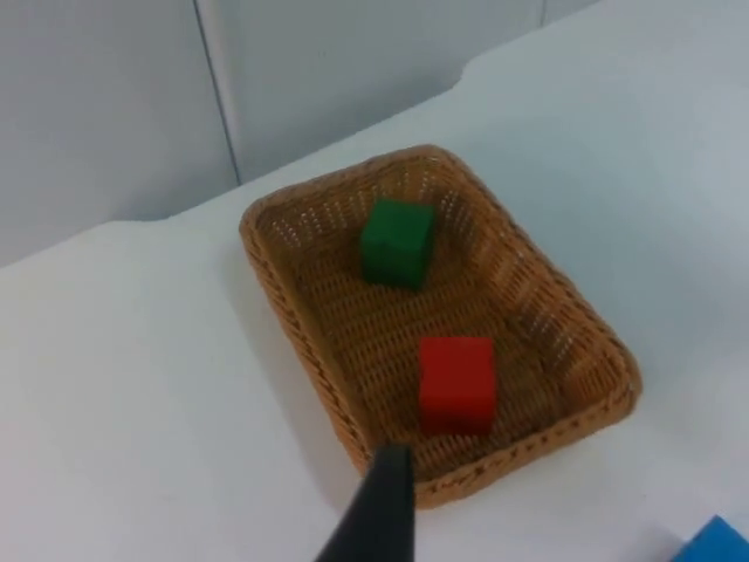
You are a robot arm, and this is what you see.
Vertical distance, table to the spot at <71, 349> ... 0.0 cm
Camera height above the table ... 46.5 cm
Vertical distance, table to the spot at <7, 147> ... 10.8 cm
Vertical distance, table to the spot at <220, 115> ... 6.0 cm
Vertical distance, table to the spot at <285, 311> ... 6.2 cm
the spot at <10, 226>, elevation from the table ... 3.7 cm
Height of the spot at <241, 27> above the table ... 13.4 cm
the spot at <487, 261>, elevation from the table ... 3.0 cm
